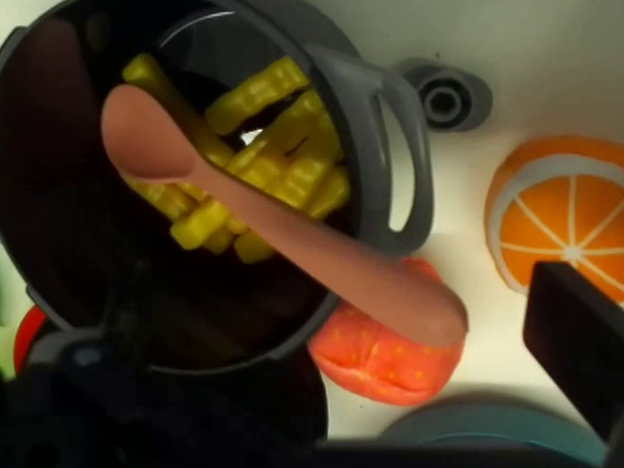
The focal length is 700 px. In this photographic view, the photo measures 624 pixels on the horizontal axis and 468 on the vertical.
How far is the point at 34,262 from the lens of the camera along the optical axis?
0.701 feet

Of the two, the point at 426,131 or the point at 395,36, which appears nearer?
the point at 426,131

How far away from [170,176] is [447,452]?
16.0cm

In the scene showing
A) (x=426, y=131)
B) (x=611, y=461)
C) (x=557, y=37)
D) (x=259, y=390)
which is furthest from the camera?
(x=259, y=390)

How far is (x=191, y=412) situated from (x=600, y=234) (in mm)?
153

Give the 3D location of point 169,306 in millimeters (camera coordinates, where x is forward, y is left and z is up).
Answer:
(238, 49, -25)

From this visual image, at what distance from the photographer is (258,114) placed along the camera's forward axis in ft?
0.825

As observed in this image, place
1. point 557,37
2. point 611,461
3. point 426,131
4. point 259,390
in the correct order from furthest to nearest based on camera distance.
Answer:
point 259,390
point 557,37
point 426,131
point 611,461

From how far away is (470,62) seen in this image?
0.791 feet

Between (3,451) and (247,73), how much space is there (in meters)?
0.174

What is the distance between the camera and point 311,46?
0.172 metres

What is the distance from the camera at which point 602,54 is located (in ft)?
0.766

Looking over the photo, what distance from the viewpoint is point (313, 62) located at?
0.169m

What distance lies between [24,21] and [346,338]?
0.575 ft

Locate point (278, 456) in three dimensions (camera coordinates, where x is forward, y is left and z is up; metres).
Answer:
(0.088, 0.004, -0.027)

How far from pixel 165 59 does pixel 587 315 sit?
6.73 inches

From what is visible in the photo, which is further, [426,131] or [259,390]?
[259,390]

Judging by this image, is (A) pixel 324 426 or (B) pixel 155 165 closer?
(B) pixel 155 165

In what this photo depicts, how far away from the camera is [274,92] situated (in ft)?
0.793

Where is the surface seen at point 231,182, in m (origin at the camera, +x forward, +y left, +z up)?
(0.205, 0.024, 0.015)

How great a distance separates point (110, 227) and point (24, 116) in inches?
2.26

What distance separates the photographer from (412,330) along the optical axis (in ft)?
0.540

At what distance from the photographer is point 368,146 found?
176 millimetres
